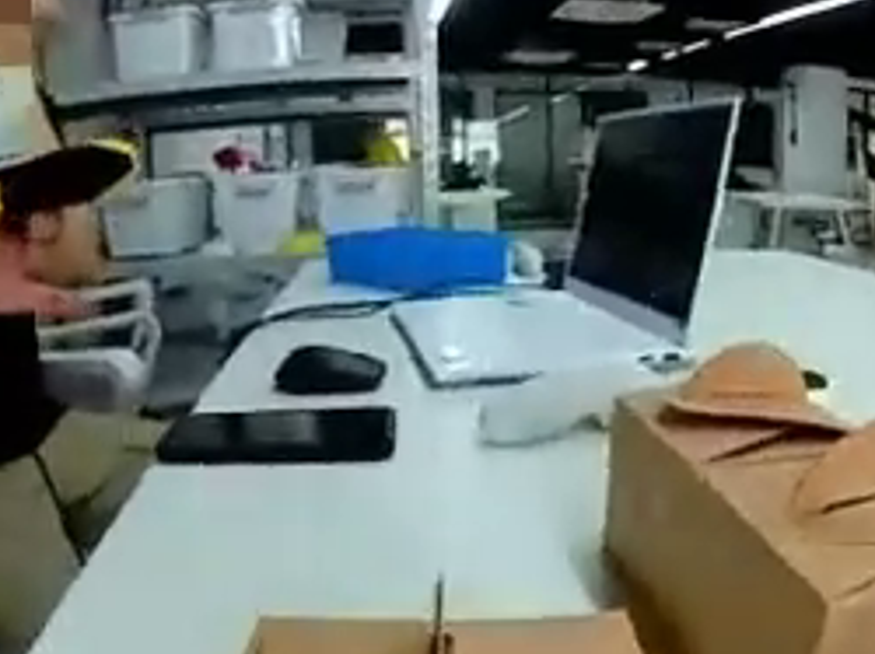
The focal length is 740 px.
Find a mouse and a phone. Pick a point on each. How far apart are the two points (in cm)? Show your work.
Mouse: at (320, 372), depth ≈ 63.1 cm
Phone: at (218, 435), depth ≈ 50.8 cm
Difference in the image plane ≈ 7.0 cm
Depth difference = 63.1 - 50.8 = 12.3 cm
Straight-line distance = sqrt(difference in the image plane^2 + depth difference^2) = sqrt(7.0^2 + 12.3^2) = 14.2 cm
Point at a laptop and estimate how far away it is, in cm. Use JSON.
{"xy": [621, 306], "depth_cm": 79.9}
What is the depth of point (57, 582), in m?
0.665
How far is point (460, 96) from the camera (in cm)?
577.0
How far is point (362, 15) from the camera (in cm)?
345.2
